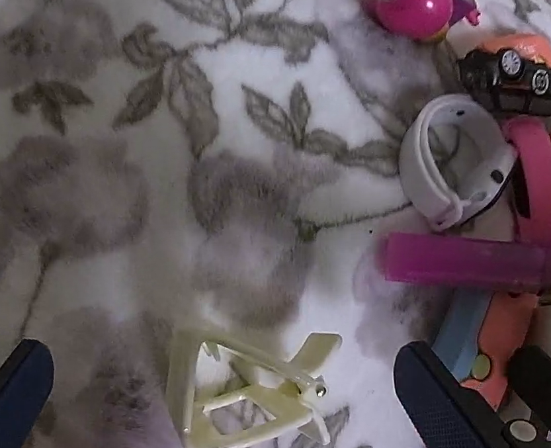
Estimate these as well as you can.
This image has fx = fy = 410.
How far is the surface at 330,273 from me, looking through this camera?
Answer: 14.8 cm.
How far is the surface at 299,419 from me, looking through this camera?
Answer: 11.4 cm.
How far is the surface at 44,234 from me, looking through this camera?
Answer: 12.8 cm.
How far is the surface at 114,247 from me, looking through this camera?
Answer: 13.3 cm.
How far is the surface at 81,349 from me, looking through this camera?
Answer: 12.3 cm.
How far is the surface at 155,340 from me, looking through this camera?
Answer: 13.0 cm.
